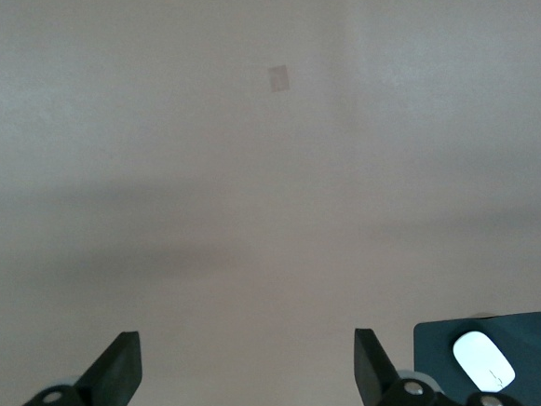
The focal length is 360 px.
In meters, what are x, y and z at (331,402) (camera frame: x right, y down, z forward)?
(0.093, 0.304, 0.546)

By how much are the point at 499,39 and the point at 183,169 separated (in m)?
0.432

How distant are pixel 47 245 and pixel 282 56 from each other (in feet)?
1.304

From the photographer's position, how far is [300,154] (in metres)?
0.469

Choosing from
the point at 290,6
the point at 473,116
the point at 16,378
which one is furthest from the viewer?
the point at 16,378

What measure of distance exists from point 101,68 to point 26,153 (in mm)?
147

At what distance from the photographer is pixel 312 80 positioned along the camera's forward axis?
45.1cm

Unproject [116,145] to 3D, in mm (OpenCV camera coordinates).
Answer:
(-197, -73, 461)

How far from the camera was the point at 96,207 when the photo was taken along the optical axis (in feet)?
1.563

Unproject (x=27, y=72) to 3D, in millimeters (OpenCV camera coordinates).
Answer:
(-298, -161, 439)

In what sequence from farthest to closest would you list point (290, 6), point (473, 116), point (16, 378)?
point (16, 378)
point (473, 116)
point (290, 6)

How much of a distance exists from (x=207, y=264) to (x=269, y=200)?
0.124 metres

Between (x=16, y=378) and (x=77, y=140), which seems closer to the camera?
(x=77, y=140)

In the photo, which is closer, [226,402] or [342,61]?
[342,61]

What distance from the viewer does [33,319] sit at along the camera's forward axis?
50.6 cm

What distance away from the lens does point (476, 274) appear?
1.670 ft

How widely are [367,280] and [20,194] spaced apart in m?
0.480

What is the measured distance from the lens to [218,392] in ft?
1.762

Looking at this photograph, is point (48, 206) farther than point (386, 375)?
Yes

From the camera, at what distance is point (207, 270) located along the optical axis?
1.633 feet

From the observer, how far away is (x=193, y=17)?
432 mm

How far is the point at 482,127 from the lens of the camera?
1.534ft

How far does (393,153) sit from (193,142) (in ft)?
0.856
